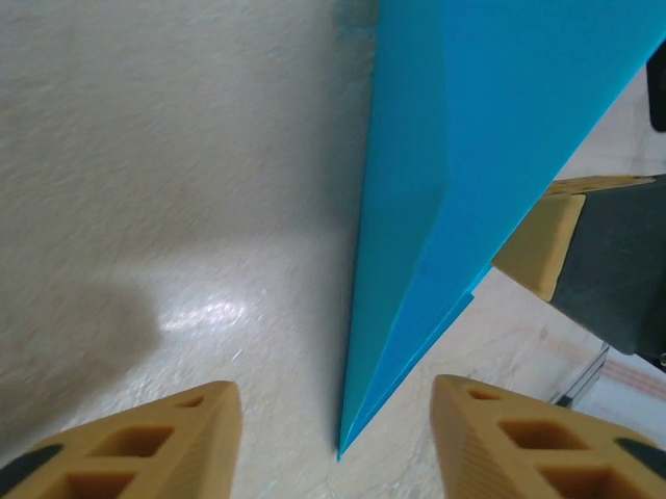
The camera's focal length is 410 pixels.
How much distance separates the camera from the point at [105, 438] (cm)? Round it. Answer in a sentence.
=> Looking through the camera, the point at [105, 438] is about 7 centimeters away.
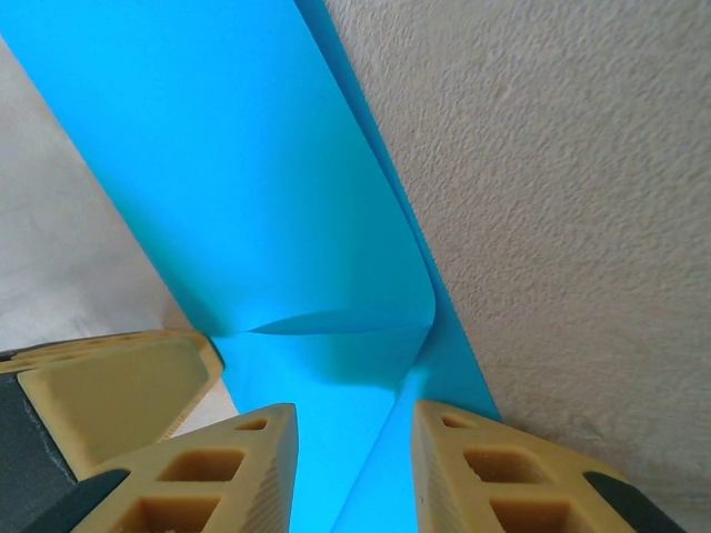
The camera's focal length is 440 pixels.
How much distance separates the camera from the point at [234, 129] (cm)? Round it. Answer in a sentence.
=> Looking through the camera, the point at [234, 129] is about 9 centimeters away.
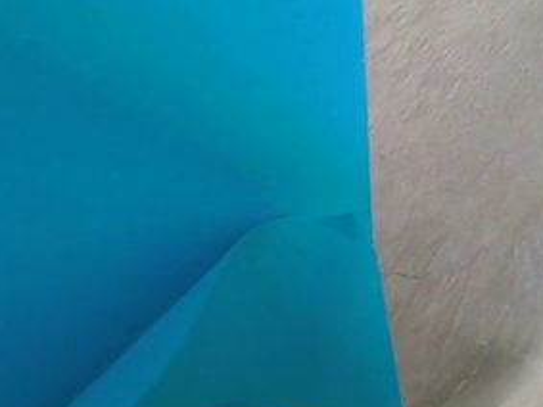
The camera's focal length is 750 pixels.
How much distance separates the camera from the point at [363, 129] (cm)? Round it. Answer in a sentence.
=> Looking through the camera, the point at [363, 129] is about 9 centimeters away.
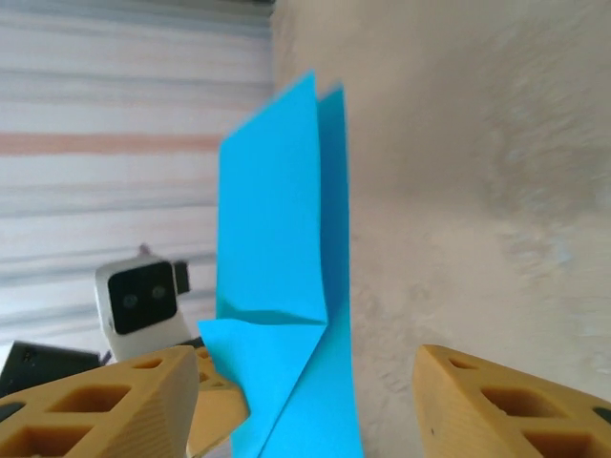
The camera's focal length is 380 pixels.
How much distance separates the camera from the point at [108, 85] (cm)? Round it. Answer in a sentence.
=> Looking through the camera, the point at [108, 85] is about 65 centimeters away.
